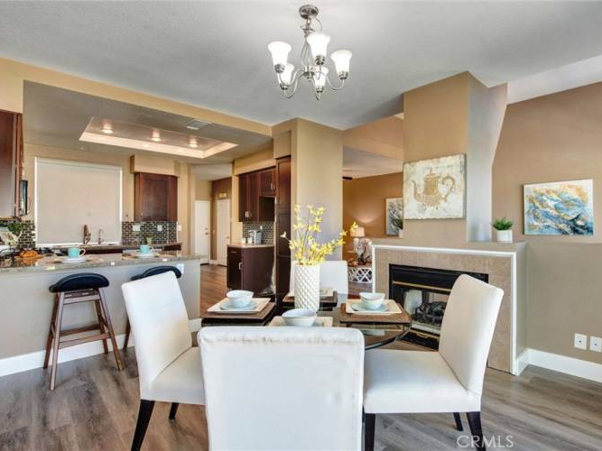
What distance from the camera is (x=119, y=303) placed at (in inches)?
131

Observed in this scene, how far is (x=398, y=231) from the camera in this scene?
755cm

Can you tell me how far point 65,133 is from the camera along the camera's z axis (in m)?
4.73

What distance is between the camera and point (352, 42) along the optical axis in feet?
8.14

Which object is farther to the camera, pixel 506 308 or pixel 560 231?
pixel 560 231

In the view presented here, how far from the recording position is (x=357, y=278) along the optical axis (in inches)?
266

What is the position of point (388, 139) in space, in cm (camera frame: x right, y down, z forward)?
(168, -164, 596)

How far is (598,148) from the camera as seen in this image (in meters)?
3.67

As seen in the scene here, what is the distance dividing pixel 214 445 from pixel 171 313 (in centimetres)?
90

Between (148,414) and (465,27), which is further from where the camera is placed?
(465,27)

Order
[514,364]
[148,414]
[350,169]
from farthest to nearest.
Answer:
[350,169], [514,364], [148,414]

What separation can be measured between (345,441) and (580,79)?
4759 millimetres

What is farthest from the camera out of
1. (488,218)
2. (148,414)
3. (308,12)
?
(488,218)

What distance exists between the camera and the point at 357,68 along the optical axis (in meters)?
2.88

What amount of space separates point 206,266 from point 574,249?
8015 mm

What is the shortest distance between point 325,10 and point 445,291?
2530 mm

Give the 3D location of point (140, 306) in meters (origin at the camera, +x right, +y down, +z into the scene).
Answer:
(-0.79, 0.40, 1.63)

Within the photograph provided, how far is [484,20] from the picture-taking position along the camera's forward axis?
212 cm

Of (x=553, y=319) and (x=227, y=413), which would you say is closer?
(x=227, y=413)

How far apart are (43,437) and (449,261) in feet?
10.4

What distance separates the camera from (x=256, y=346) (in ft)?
3.44

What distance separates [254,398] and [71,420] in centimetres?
175

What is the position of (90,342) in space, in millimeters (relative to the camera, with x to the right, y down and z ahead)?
(-1877, 1051, 3005)
